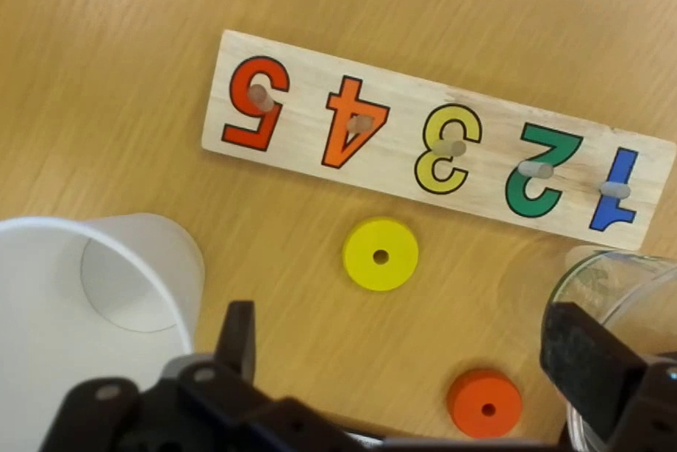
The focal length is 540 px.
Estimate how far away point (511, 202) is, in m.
0.255
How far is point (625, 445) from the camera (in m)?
0.086
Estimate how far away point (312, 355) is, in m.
0.283
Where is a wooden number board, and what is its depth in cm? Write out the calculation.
Position in the image: (405, 151)
Edges: (212, 89), (659, 197)
Size in pixels = sqrt((659 - 212)**2 + (197 - 89)**2) = 460 px
True size ~ 21.5 cm
Depth = focal length * true size / size in pixels = 540 * 21.5 / 460 = 25.2 cm
